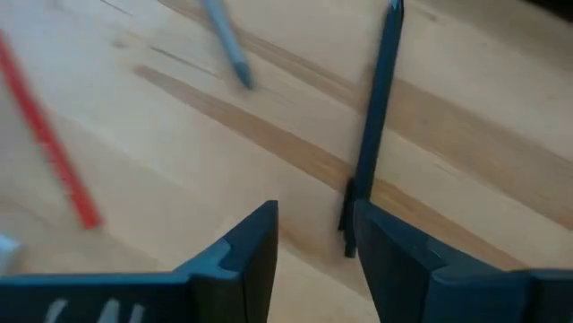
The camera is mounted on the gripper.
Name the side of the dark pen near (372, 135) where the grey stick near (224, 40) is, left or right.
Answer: left
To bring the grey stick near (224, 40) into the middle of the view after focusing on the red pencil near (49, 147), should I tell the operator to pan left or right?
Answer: right
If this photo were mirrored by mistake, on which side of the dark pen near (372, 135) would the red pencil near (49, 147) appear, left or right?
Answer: right
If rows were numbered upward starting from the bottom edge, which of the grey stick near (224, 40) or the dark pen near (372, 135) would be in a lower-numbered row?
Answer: the dark pen
